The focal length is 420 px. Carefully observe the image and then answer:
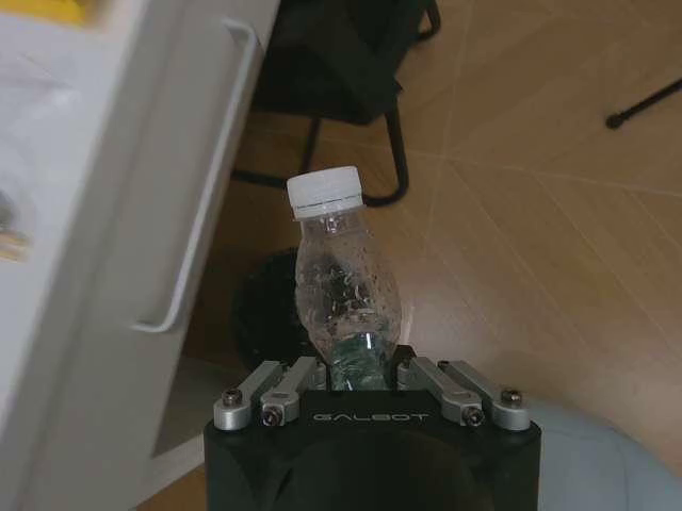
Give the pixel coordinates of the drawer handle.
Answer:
(201, 203)

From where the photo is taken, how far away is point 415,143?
3.627 ft

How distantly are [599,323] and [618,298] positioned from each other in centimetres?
7.3

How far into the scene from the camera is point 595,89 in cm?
107.6

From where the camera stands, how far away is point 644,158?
1.008 meters

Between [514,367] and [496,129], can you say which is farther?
[496,129]

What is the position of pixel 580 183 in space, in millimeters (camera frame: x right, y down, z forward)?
(604, -185, 1018)

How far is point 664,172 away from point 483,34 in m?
0.592

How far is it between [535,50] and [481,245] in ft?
1.914

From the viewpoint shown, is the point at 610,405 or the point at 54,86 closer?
the point at 54,86

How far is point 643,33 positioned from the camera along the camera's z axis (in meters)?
1.106

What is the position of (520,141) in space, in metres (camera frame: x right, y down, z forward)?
(0.475, -0.302, 1.063)

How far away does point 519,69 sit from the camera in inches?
43.98

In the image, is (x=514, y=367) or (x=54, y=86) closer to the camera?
(x=54, y=86)

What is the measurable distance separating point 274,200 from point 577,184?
0.772 meters

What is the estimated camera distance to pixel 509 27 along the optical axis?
1.153m

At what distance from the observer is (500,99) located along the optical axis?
1.098 m

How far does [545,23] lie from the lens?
1143mm
